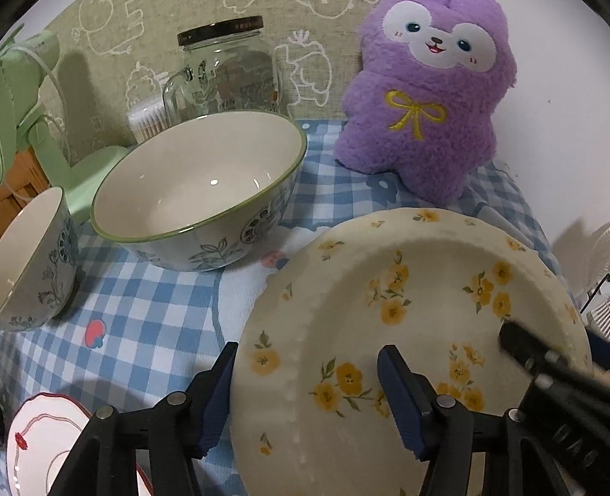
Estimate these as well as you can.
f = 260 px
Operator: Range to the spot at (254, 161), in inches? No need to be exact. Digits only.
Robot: 6
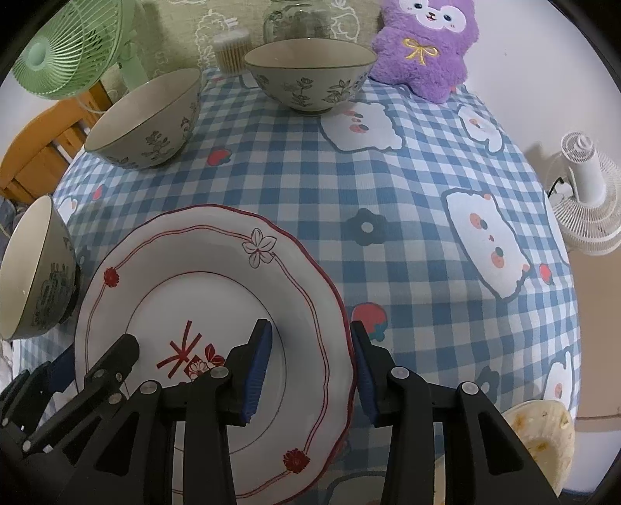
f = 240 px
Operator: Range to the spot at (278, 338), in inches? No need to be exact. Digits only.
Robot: 5
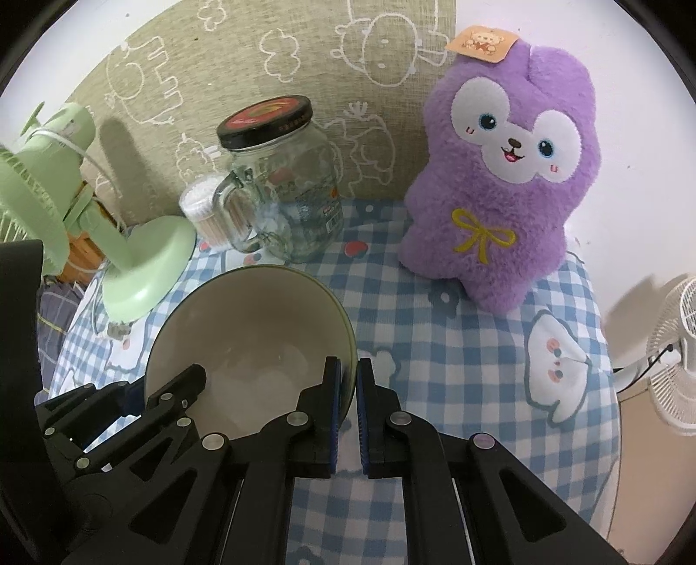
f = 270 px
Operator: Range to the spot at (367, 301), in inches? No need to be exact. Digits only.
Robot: 9
